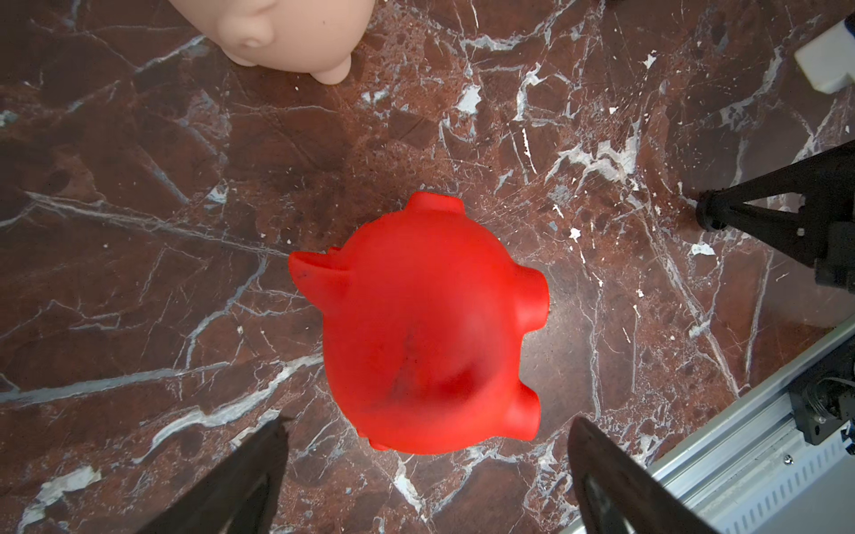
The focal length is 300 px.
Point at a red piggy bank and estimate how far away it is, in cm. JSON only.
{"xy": [423, 293], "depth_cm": 11.2}
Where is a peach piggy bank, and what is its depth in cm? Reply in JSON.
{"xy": [298, 36], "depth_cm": 12.8}
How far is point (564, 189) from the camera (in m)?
0.233
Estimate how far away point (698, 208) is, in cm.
26.2
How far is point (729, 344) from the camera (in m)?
0.285
